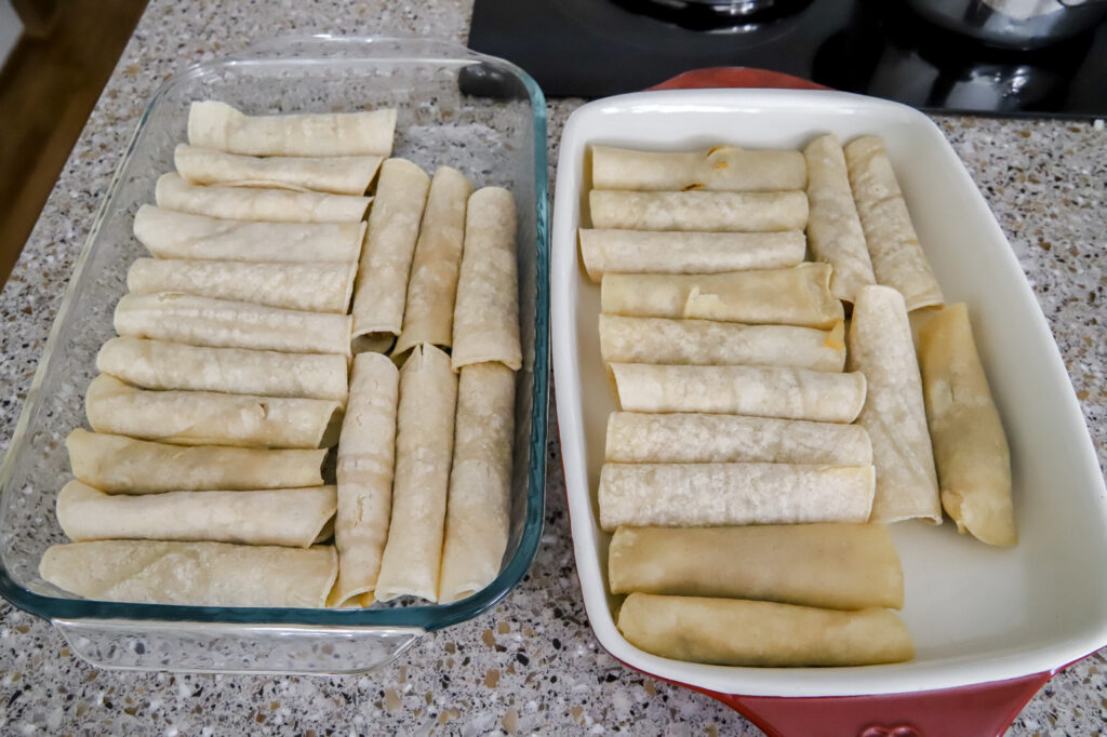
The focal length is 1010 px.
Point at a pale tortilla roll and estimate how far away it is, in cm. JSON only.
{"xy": [191, 573], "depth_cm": 49.2}
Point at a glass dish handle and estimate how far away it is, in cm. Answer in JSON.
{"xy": [235, 645], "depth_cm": 47.5}
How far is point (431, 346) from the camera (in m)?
0.57
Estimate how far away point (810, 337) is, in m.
0.55
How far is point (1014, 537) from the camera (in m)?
0.49
